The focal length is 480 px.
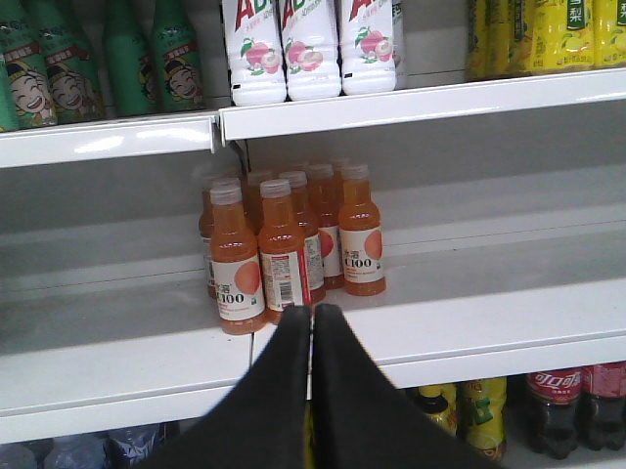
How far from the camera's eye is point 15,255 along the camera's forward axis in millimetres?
837

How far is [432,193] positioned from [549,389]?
1.183 ft

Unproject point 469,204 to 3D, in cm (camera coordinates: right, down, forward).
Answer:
(29.0, -2.9, 87.9)

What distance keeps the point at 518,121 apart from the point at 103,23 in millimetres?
696

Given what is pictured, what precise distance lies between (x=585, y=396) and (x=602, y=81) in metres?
0.523

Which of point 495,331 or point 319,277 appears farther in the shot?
point 319,277

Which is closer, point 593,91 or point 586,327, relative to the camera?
point 593,91

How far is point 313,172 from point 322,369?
0.664 m

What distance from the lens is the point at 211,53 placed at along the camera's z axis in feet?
2.508

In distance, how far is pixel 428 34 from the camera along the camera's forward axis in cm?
78.7

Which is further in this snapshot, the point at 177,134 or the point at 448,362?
the point at 448,362

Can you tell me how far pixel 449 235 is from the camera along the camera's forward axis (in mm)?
889

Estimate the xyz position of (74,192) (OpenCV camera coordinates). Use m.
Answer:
(-0.394, -0.046, 0.818)

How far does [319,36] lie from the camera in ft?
1.770

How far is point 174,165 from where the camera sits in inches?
32.32

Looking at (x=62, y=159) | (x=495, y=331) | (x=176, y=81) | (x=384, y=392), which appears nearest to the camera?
(x=384, y=392)

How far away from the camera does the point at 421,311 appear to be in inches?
26.36

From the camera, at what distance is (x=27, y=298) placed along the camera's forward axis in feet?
2.775

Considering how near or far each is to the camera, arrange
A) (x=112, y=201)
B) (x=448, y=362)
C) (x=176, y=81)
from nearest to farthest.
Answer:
1. (x=448, y=362)
2. (x=176, y=81)
3. (x=112, y=201)

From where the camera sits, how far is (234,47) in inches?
21.23

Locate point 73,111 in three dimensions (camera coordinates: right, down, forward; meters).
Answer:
(-0.311, -0.144, 0.644)

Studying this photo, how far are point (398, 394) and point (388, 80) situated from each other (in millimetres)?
517

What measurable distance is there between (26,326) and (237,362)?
1.221ft
